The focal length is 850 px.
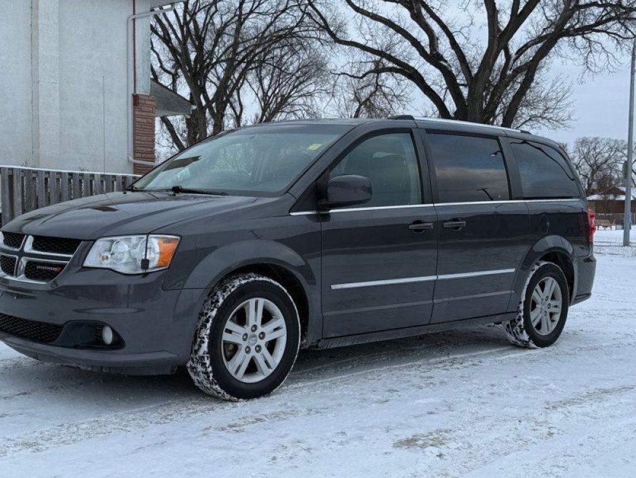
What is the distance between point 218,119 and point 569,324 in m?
33.2

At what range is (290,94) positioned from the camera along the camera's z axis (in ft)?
154

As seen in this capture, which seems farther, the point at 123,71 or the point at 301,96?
the point at 301,96

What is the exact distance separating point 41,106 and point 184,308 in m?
13.6

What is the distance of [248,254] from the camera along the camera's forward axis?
4.78 metres

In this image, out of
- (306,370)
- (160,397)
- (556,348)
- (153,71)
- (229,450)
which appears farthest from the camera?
(153,71)

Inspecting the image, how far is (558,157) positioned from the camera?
7624 millimetres

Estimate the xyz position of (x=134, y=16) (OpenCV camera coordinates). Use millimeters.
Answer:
(-4023, -4850, 18672)

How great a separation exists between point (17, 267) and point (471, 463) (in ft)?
8.99

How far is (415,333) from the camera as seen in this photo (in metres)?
5.92

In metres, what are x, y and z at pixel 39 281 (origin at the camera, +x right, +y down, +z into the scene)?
(-1.53, 0.23, 4.63)

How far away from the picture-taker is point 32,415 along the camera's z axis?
4.40m

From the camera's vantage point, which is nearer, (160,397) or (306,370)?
(160,397)

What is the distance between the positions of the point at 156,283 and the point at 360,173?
1.75m

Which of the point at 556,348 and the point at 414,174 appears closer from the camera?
the point at 414,174

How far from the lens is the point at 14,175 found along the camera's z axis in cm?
1432

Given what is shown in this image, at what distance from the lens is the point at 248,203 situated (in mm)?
4989

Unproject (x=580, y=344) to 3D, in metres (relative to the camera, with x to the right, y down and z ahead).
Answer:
(2.22, 0.90, 7.23)

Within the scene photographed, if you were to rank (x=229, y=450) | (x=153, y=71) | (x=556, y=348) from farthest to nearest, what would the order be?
(x=153, y=71) > (x=556, y=348) > (x=229, y=450)

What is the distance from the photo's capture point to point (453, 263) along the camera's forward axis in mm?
6063

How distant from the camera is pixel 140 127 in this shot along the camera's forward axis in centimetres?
1899

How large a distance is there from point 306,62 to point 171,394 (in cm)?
4127

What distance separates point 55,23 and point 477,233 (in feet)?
43.7
